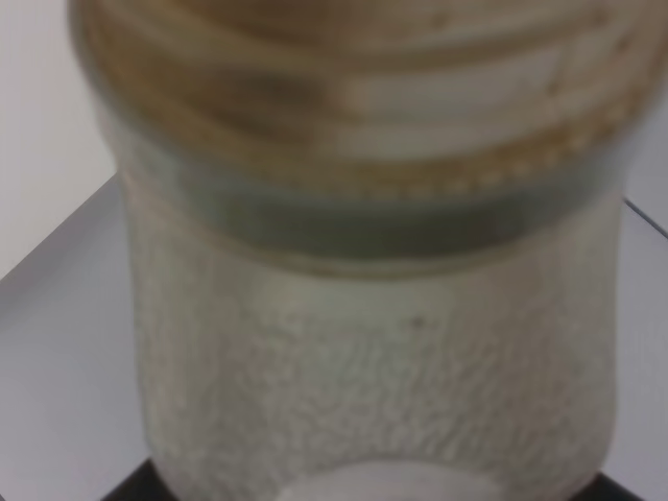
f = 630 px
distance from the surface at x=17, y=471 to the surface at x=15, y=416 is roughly 1.9 inches
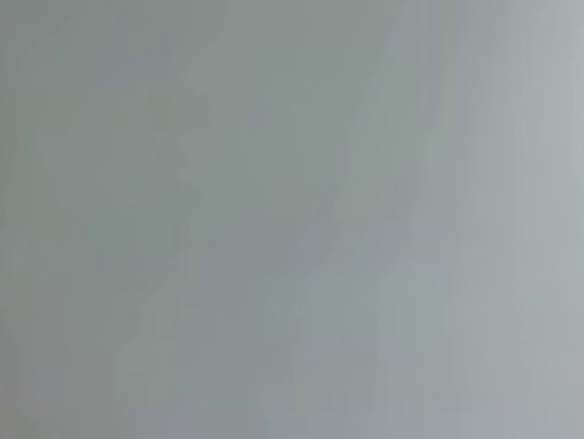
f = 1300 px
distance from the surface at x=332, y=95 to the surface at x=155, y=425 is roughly 4.7 inches
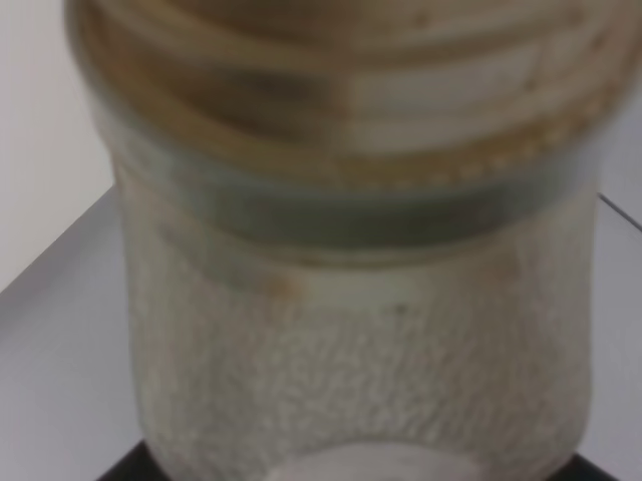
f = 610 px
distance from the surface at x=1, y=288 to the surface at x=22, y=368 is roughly 1.8 inches
